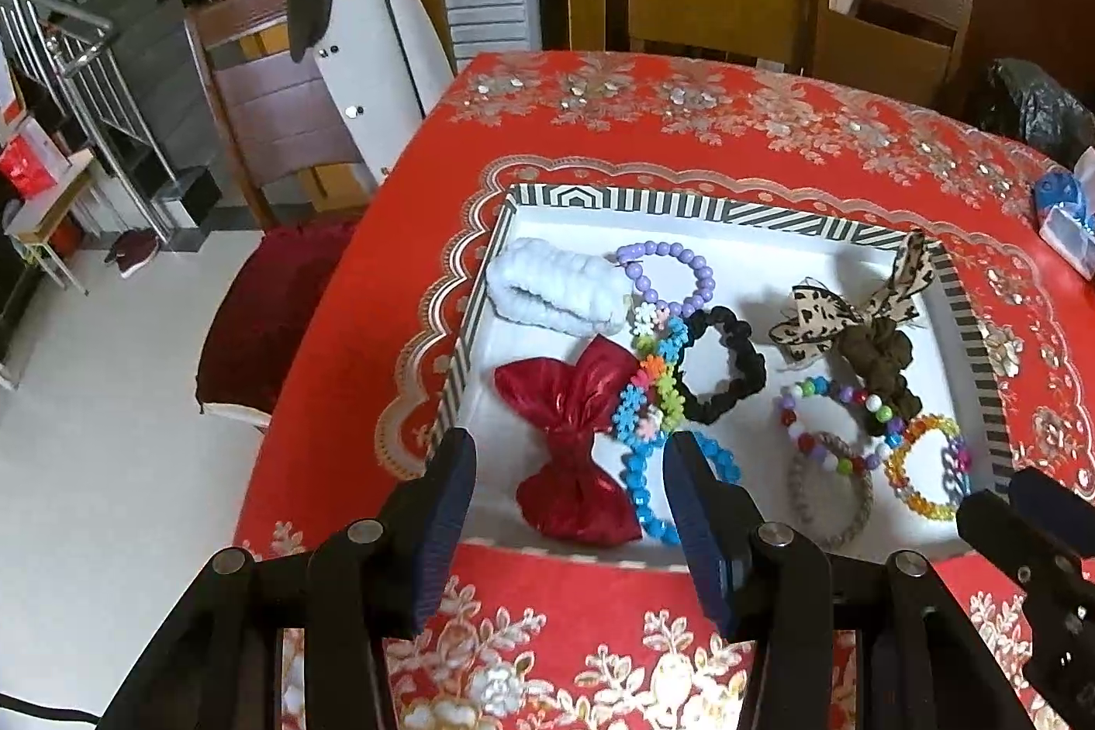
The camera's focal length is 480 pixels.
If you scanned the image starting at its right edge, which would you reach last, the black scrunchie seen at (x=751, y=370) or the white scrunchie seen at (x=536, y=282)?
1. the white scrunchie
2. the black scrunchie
1
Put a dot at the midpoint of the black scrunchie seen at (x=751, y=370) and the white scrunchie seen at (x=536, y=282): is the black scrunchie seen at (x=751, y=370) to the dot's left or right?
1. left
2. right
2
